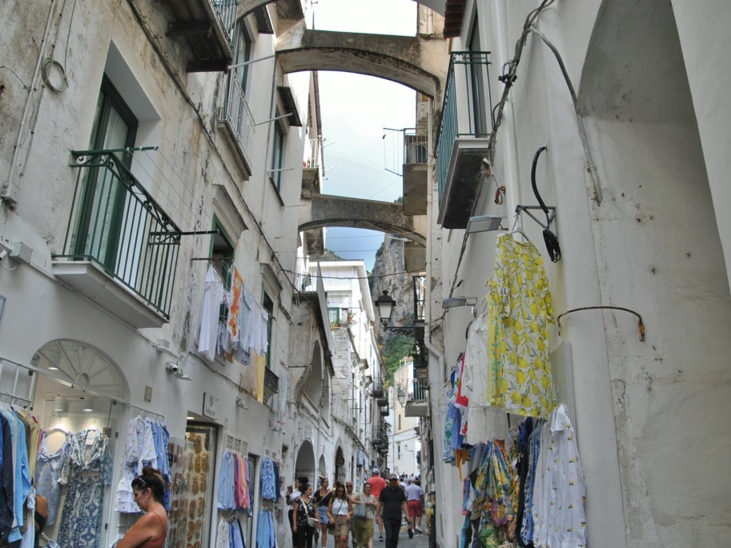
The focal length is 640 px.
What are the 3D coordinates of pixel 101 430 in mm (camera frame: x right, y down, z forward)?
(-2684, 1586, 6440)

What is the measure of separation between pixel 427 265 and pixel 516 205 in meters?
10.6

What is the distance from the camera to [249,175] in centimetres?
1144

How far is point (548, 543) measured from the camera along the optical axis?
402 cm

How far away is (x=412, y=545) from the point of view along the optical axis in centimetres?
1624

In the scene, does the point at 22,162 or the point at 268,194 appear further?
the point at 268,194

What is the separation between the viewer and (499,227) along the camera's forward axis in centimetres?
585

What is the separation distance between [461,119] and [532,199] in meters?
3.78

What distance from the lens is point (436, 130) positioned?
40.3 feet

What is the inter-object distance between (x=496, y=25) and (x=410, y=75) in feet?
24.6

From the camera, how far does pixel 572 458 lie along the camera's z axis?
395 cm

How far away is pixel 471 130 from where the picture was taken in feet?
25.9

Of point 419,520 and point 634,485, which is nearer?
point 634,485

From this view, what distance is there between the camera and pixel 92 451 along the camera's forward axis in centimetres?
631

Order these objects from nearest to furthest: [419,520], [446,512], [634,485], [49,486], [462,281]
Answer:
[634,485] < [49,486] < [462,281] < [446,512] < [419,520]

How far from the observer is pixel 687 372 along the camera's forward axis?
159 inches

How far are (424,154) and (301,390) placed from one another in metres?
6.83

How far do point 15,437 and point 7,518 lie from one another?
0.52 meters

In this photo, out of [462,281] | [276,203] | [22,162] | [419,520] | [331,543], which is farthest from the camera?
[419,520]

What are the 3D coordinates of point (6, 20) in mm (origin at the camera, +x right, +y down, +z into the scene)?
(-2684, -1899, 4732)

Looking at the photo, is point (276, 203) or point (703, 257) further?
point (276, 203)

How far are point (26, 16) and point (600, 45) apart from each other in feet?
14.3

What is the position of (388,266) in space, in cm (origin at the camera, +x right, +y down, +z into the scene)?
(205, -64, 5654)
